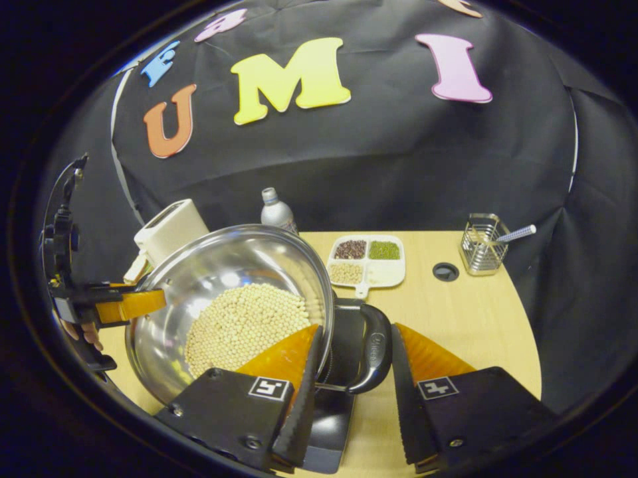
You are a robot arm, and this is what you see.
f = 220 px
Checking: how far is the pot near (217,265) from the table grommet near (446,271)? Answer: About 40.3 centimetres
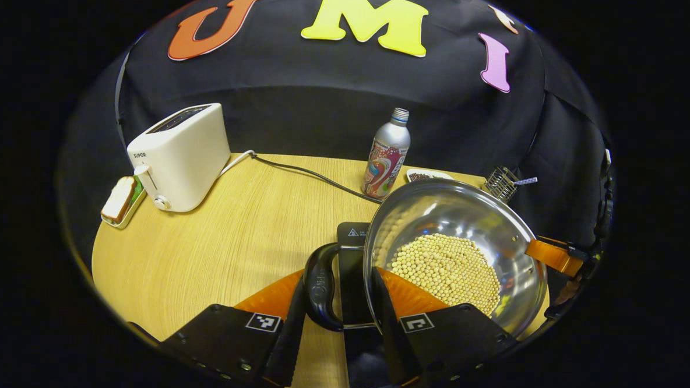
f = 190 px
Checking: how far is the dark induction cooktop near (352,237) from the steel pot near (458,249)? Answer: About 15.0 centimetres
